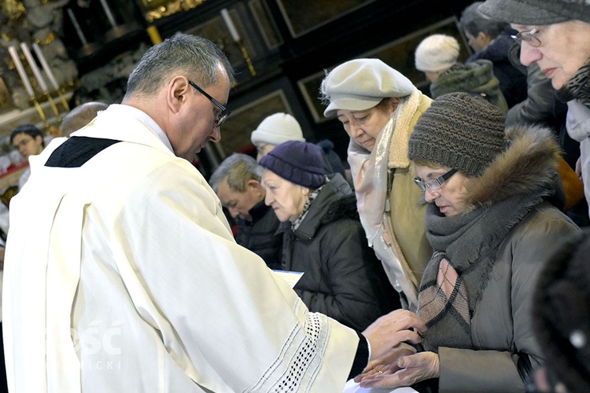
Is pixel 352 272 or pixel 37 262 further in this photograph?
pixel 352 272

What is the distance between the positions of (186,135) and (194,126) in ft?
0.15

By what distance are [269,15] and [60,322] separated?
18.0 ft

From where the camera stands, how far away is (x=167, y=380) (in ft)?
6.57

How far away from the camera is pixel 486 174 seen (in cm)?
225

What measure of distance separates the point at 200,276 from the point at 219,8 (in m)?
5.39

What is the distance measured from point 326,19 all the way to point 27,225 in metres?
5.16

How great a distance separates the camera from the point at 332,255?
3246mm

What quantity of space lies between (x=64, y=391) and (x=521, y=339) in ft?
4.70

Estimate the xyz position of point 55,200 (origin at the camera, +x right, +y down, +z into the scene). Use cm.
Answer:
(-77, 1, 213)

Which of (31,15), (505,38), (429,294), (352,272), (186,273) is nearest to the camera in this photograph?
(186,273)

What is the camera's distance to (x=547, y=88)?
3490mm

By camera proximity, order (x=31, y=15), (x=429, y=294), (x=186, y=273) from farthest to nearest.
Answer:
(x=31, y=15), (x=429, y=294), (x=186, y=273)

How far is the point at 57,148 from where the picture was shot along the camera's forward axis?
94.7 inches

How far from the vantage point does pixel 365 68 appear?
306 centimetres

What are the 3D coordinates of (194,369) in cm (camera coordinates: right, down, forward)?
(-31, 53, 205)

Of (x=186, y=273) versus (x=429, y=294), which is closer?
(x=186, y=273)

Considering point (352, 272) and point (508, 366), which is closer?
point (508, 366)

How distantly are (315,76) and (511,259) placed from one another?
4.97 metres

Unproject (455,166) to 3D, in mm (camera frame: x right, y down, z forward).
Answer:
(560, -105, 2322)

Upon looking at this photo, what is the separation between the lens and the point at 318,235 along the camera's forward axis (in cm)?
333

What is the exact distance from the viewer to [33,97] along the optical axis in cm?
651

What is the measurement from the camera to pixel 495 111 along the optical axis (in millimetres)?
2332
